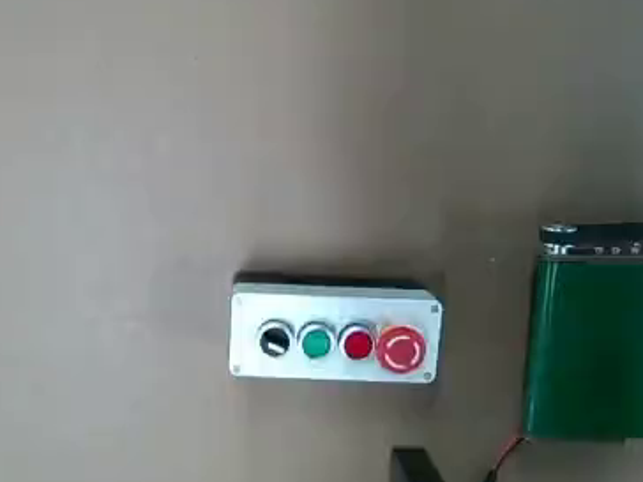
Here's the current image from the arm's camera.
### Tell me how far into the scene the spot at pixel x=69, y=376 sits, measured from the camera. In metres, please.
0.613 m

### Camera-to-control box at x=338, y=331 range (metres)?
0.562 m

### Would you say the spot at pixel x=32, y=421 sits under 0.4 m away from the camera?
No

